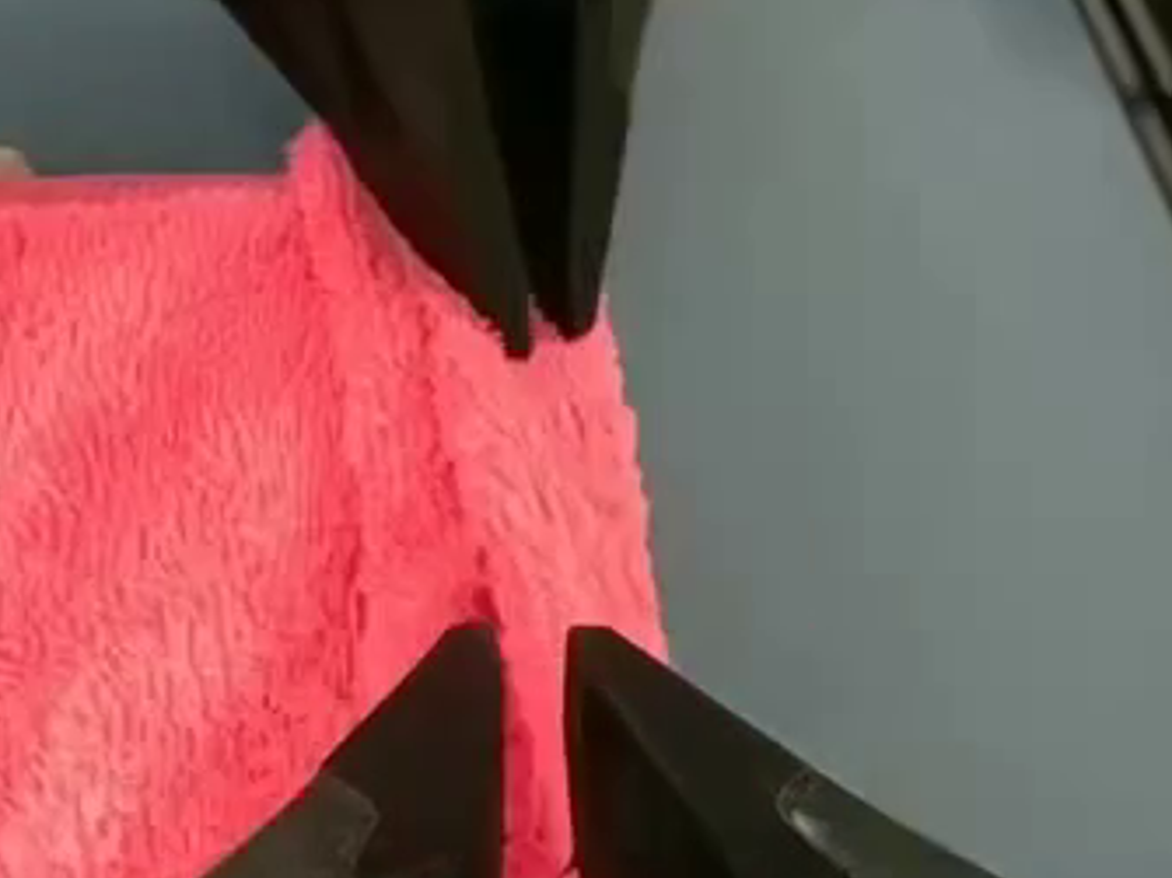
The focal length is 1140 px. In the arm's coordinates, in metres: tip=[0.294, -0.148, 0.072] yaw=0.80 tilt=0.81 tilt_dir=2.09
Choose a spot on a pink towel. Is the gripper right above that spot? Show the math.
Pink towel: pixel (8, 487)
Going straight down, the gripper lands at: (364, 796)
Error right in the image ~ -0.057 m
Error up in the image ~ 0.043 m
Image right, in the arm's axes = (cos(yaw), sin(yaw)) = (cos(0.80), sin(0.80)) = (0.697, 0.717)
Image up, in the arm's axes = (-sin(yaw), cos(yaw)) = (-0.717, 0.697)
Move = error right * image right + error up * image up = -0.057 * (0.697, 0.717) + 0.043 * (-0.717, 0.697) = (-0.071, -0.011) m
Target = tip + move = (0.294, -0.148) + (-0.071, -0.011) = (0.223, -0.159) m
Length of the move = sqrt((-0.071)**2 + (-0.011)**2) = 0.072 m
Lined up (within 0.02 m)? 0.072 >= 0.02, so no
